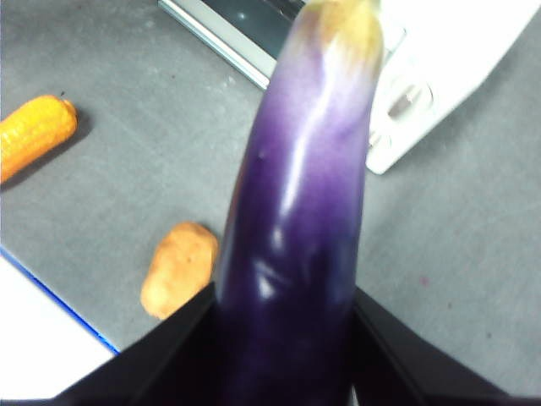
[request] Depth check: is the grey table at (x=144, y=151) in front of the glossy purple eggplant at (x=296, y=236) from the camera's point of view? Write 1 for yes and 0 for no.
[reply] 0
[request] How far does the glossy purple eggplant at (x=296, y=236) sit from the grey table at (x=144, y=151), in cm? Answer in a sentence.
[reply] The segment joining the grey table at (x=144, y=151) and the glossy purple eggplant at (x=296, y=236) has a length of 36.9 cm.
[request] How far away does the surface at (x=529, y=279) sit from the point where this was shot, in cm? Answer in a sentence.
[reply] The distance between the lens and the surface at (x=529, y=279) is 44.6 cm.
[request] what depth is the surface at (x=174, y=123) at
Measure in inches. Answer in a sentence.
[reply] Along the camera's viewing axis, the surface at (x=174, y=123) is 17.1 in out.
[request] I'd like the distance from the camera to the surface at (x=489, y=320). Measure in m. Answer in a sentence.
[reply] Along the camera's viewing axis, the surface at (x=489, y=320) is 0.422 m out.
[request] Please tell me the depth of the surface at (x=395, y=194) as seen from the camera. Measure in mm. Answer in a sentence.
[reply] Along the camera's viewing axis, the surface at (x=395, y=194) is 454 mm out.
